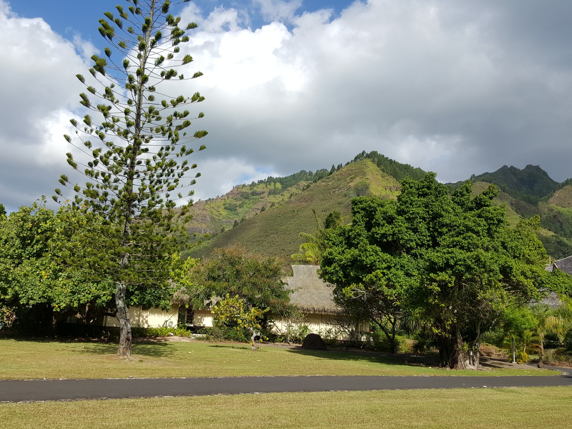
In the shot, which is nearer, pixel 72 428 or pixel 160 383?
pixel 72 428

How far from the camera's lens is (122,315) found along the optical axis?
14.8 metres

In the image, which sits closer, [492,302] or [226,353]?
[492,302]

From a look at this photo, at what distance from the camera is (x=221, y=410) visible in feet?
24.1

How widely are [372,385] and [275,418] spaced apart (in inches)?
196

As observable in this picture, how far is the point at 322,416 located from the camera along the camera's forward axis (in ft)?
23.8

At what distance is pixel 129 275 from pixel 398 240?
8945 mm

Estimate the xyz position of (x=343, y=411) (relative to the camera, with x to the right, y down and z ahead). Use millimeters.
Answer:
(939, 3210, 7816)

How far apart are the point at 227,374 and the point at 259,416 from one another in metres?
5.22

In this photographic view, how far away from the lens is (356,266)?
1715 centimetres

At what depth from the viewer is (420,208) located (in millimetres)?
16887

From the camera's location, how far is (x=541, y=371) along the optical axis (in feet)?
56.5

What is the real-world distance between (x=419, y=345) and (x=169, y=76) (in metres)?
17.5

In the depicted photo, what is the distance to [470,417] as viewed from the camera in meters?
7.80

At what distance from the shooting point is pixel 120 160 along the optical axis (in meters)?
14.5

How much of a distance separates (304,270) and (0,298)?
18041 millimetres

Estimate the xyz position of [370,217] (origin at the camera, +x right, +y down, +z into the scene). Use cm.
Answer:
(320, 12, 1814)

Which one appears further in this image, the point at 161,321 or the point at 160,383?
the point at 161,321

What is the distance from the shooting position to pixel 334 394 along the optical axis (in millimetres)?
9597

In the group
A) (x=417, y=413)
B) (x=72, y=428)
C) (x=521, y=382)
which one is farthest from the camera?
(x=521, y=382)

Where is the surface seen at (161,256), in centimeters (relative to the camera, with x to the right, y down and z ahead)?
(-390, 131, 1502)

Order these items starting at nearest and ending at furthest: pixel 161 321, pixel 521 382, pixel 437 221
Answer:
pixel 521 382 < pixel 437 221 < pixel 161 321

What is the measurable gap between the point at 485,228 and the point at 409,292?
132 inches
